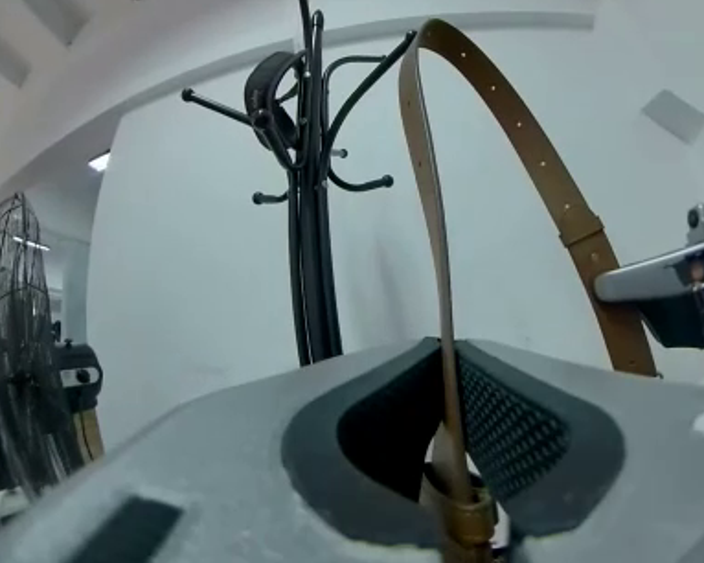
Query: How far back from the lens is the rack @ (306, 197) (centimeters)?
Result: 37.0
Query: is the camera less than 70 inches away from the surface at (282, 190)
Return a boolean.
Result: True
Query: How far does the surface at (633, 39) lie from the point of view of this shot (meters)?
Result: 0.453
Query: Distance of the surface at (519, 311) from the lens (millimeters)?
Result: 623
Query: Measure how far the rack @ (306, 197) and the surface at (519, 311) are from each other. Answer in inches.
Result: 22.5
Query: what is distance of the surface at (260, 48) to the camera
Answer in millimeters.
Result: 907
